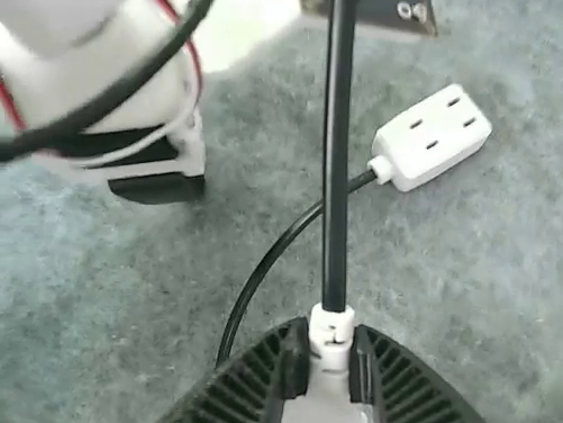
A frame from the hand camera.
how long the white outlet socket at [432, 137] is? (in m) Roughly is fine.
At full length, the white outlet socket at [432, 137] measures close to 0.05 m.
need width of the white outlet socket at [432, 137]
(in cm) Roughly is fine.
A grasp on the white outlet socket at [432, 137] requires a jaw opening of about 3 cm.
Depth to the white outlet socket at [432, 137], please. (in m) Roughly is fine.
In camera coordinates, the white outlet socket at [432, 137] has a depth of 0.22 m.
